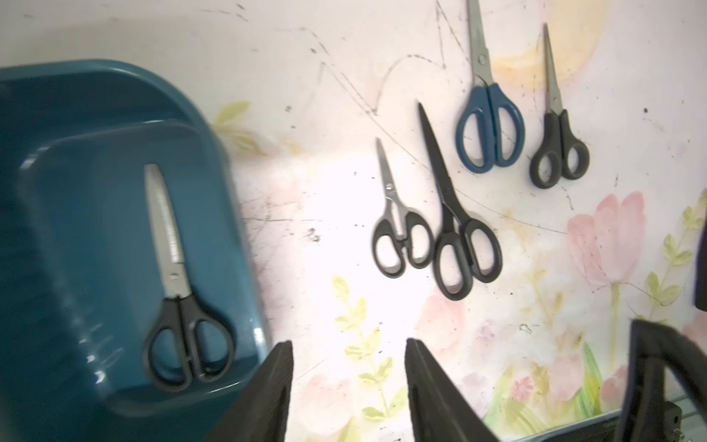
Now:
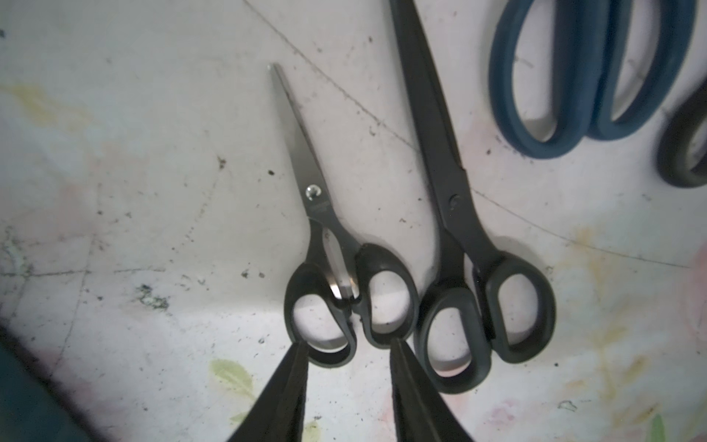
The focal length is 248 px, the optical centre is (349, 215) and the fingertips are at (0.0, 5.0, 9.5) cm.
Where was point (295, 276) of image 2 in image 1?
[379, 225]
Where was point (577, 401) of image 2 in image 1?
[530, 325]
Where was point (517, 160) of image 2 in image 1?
[471, 176]
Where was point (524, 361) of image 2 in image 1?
[491, 283]
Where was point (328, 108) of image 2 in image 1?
[395, 153]
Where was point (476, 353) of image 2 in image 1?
[465, 274]
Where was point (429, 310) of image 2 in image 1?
[439, 245]
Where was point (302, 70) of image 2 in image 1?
[388, 140]
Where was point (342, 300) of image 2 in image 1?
[399, 240]
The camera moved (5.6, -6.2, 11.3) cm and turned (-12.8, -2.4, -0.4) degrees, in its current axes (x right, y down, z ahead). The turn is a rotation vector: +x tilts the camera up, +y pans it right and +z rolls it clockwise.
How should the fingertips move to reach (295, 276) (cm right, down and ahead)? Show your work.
In image 1: (379, 225)
Lens distortion: small
With the camera's turn undone = (379, 225) rotated by (12.8, 2.4, 0.4) degrees = (390, 169)
Shift in y = 169 − 276 = -107 px
Pixels from centre = 169 − 215 = -46 px
Depth = (focal length × move down − pixels from centre × move ahead) / shift = (248 × (-6.2) − (-46) × 11.3) / (-107) = (-1537.6 − (-519.8)) / (-107) = -1017.8 / (-107) = 9.5 cm
Right of the camera = (x − centre x) × depth / focal length = (295 − 349) × 9.5 / 248 = -2.1 cm
Down from the camera = (y − centre y) × depth / focal length = (276 − 215) × 9.5 / 248 = 2.3 cm
Offset = (right, down, depth) − fingertips = (-2.1, 2.3, 9.5) − (0.0, 5.0, 9.5) = (-2.1, -2.7, 0.0) cm
If I closed now, would that point be between the fingertips? no
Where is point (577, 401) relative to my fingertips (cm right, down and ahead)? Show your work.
In image 1: (530, 325)
Lens distortion: small
With the camera's turn undone = (530, 325) rotated by (12.8, 2.4, 0.4) degrees = (532, 267)
Shift in y = 267 − 401 = -134 px
Pixels from centre = 267 − 215 = 52 px
Depth = (focal length × move down − pixels from centre × move ahead) / shift = (248 × (-6.2) − 52 × 11.3) / (-134) = (-1537.6 − 587.6) / (-134) = -2125.2 / (-134) = 15.9 cm
Right of the camera ≈ 14.7 cm
Down from the camera ≈ 11.2 cm
Offset = (right, down, depth) − fingertips = (14.7, 11.2, 15.9) − (0.0, 5.0, 9.5) = (14.7, 6.2, 6.4) cm
If I closed now, would that point be between the fingertips? no
